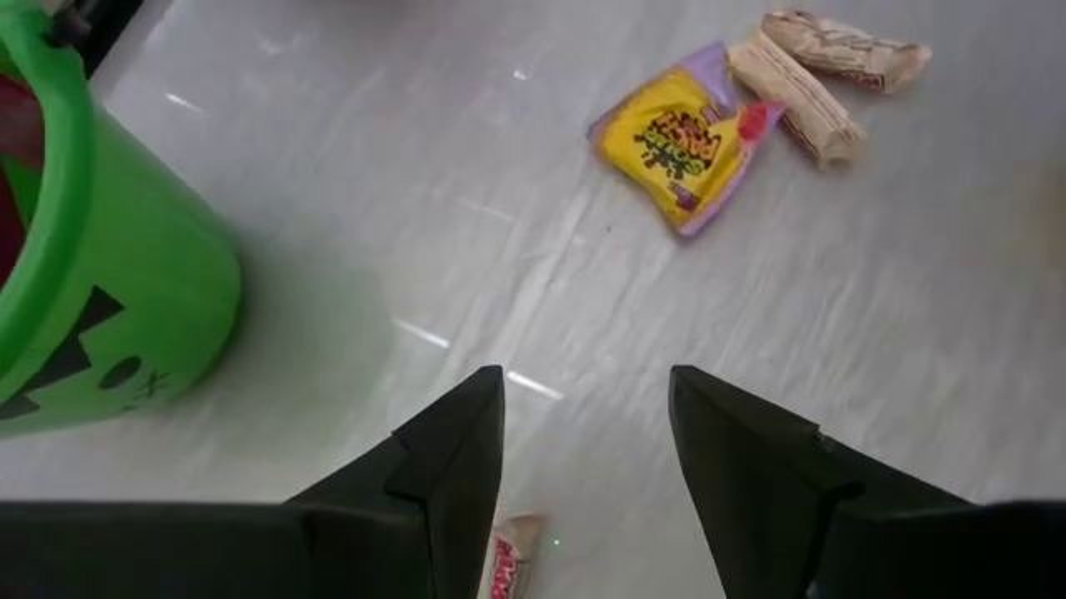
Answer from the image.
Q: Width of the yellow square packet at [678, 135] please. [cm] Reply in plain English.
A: Around 6.3 centimeters, I'd say.
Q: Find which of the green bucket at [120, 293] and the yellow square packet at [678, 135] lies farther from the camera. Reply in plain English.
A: That would be the yellow square packet.
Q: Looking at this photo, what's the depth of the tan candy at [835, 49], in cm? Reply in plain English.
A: The tan candy at [835, 49] sits about 26.7 centimeters away.
